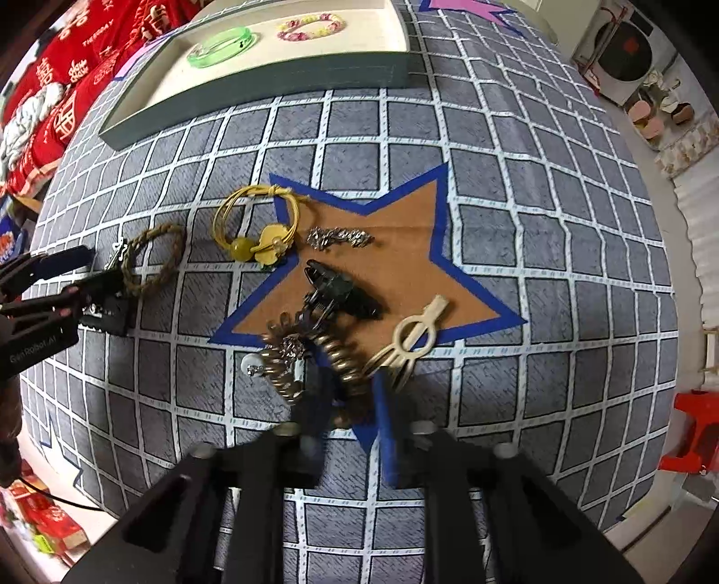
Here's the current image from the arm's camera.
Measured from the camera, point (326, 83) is 15.1cm away.
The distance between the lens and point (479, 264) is 13.4cm.
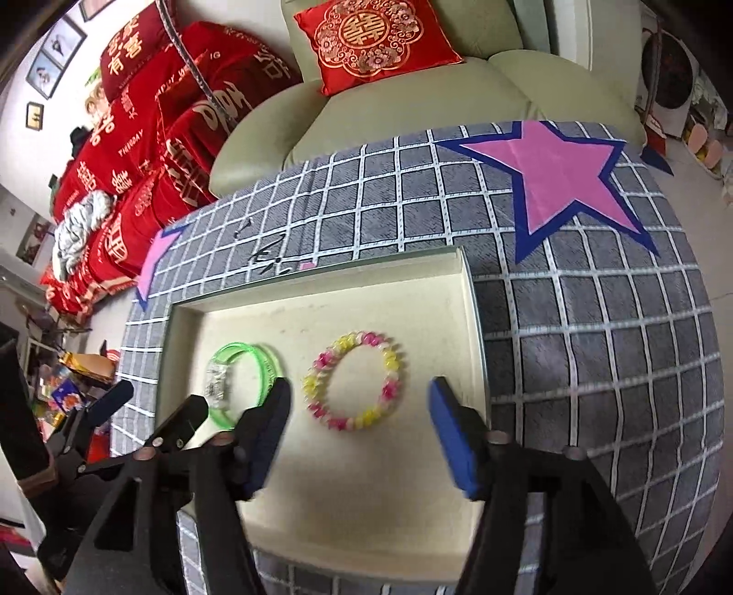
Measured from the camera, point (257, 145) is 53.1cm away.
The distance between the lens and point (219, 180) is 55.5cm.
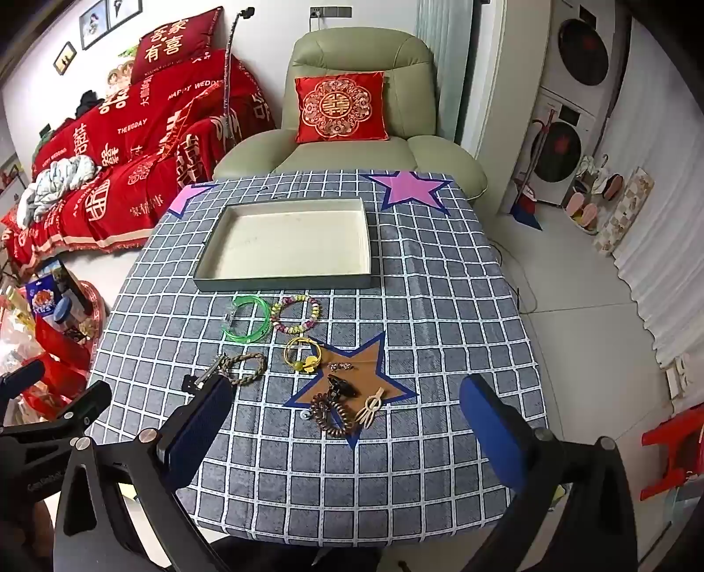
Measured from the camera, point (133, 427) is 27.6cm away.
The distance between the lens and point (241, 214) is 52.8cm.
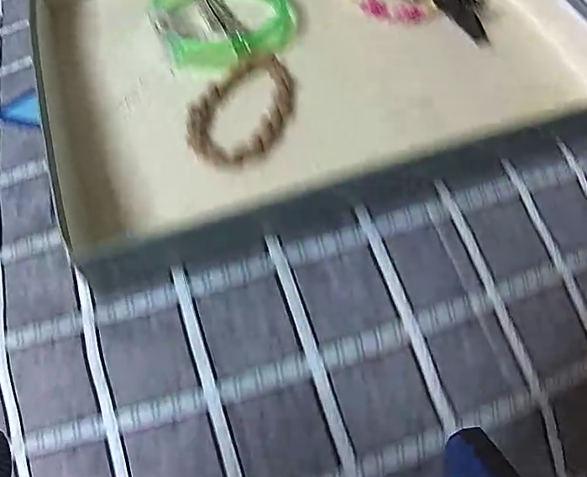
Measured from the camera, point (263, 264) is 20.1cm away.
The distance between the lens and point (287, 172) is 22.0cm.
